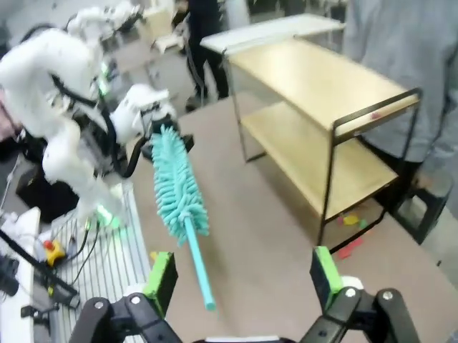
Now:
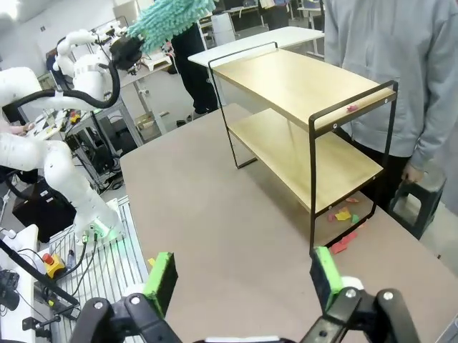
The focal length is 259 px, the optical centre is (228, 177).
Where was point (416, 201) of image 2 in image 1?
[421, 204]
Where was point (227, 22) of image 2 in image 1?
[242, 6]
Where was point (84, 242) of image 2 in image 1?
[86, 230]
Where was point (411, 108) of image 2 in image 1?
[428, 113]
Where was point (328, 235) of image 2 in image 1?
[335, 239]
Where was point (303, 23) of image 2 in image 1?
[319, 11]
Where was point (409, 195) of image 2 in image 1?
[415, 197]
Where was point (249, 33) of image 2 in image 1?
[264, 18]
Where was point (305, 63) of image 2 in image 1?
[325, 58]
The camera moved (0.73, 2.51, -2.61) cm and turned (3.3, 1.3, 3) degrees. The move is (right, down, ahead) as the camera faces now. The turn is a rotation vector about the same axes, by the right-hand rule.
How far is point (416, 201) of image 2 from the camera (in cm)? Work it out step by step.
In image 1: (421, 204)
Lens distortion: too large to triangulate
Estimated depth ~ 141.9 cm
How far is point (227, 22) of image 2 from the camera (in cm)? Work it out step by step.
In image 1: (242, 6)
Lens distortion: too large to triangulate
Estimated depth ~ 438.4 cm
